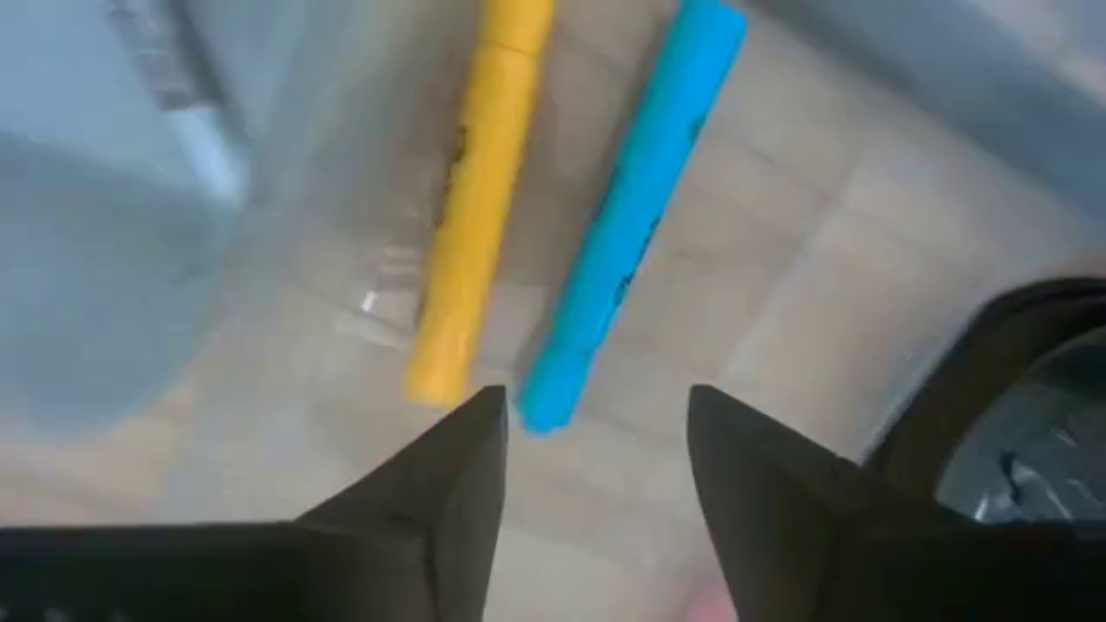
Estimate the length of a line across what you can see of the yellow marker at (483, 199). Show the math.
Actual size ≈ 1.5 cm
Endpoints: (450, 193), (508, 205)
Size in the image = √((508 - 450)² + (205 - 193)²) = 59 px
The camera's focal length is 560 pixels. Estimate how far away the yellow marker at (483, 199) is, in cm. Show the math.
Distance = focal length × actual size / size in the image = 560 × 1.5 / 59 = 14.2 cm
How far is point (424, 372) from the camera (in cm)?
15.4
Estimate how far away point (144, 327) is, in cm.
16.5
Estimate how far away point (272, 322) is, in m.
0.169
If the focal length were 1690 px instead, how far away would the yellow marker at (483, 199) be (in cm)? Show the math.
Distance = focal length × actual size / size in the image = 1690 × 1.5 / 59 = 43.0 cm
